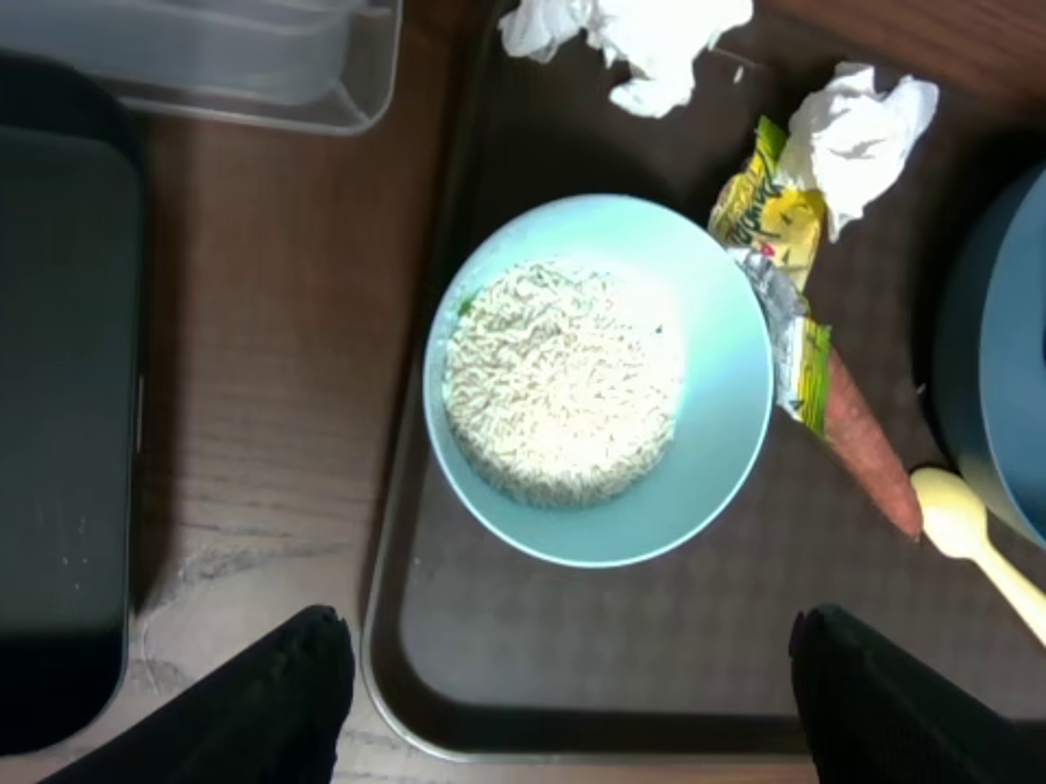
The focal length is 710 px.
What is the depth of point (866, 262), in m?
0.311
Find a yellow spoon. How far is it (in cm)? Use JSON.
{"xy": [951, 508], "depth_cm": 31.8}
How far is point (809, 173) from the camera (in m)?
0.261
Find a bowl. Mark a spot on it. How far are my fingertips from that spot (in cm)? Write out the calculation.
Where the fingertips would meet: pixel (559, 644), depth: about 9.5 cm
Bowl: pixel (613, 229), depth: about 23.7 cm
Forward = object depth - fingertip depth = 23.7 - 9.5 = 14.2 cm
Right of the fingertips: about 1.7 cm
Down from the fingertips: about -8.9 cm
Distance = sqrt(forward^2 + right^2 + down^2) = sqrt(14.2^2 + 1.7^2 + (-8.9)^2) = 16.8 cm
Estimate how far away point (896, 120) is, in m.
0.261
